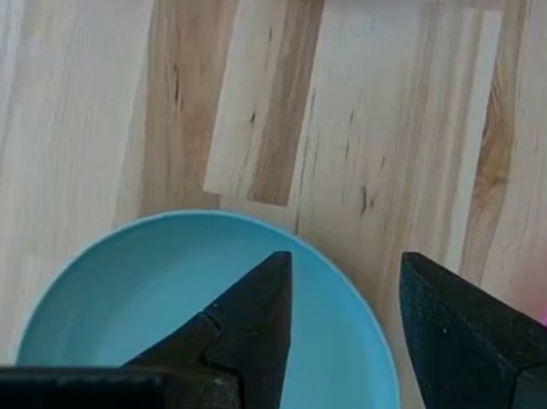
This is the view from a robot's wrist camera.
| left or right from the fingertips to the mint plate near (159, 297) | left |
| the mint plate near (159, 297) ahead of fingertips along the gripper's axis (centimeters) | 11.3 |
